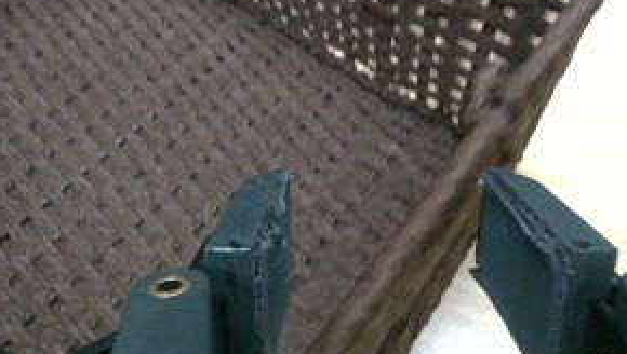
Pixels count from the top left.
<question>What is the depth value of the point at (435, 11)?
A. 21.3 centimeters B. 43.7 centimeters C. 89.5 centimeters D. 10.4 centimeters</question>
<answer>A</answer>
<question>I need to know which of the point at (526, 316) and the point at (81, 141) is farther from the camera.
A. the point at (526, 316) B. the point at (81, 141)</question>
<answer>B</answer>
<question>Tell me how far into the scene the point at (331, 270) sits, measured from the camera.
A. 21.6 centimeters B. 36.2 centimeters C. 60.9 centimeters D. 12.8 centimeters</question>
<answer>A</answer>
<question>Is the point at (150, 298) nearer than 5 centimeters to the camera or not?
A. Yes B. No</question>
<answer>B</answer>
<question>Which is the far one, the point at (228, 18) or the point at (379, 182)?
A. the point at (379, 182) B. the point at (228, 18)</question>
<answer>B</answer>
